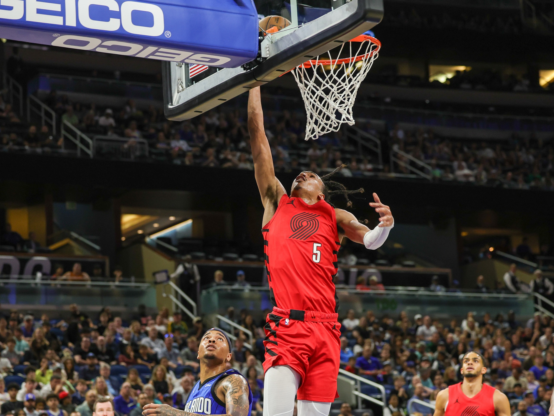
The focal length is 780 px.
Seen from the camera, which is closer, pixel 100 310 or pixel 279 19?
pixel 279 19

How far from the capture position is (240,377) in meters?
4.69

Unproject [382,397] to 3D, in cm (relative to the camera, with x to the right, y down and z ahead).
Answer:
(175, 312, 1284)

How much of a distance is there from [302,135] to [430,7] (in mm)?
9457

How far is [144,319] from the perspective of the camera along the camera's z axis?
15.2 m

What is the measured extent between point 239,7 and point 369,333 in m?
12.0

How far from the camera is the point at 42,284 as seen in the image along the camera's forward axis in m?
15.0

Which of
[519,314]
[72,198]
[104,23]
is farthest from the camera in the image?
[72,198]

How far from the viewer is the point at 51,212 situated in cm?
2243

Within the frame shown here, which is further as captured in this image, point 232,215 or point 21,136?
point 232,215

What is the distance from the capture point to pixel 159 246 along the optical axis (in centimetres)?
2154

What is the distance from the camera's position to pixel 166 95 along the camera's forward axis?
5230mm

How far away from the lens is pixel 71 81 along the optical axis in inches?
882

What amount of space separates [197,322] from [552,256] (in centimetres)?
1507

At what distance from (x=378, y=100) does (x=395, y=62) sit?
423 cm

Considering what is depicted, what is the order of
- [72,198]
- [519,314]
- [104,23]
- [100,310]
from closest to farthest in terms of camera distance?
[104,23], [100,310], [519,314], [72,198]

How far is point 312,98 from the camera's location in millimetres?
5955

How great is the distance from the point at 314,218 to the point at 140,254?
17226 millimetres

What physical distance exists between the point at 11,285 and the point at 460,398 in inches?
414

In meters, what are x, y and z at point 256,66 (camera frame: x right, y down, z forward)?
(-0.12, -0.83, 4.57)

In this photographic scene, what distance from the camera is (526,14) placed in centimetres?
3022

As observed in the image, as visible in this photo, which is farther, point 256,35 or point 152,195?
point 152,195

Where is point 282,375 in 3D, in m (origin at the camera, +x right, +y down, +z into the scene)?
(0.03, 1.00, 4.61)
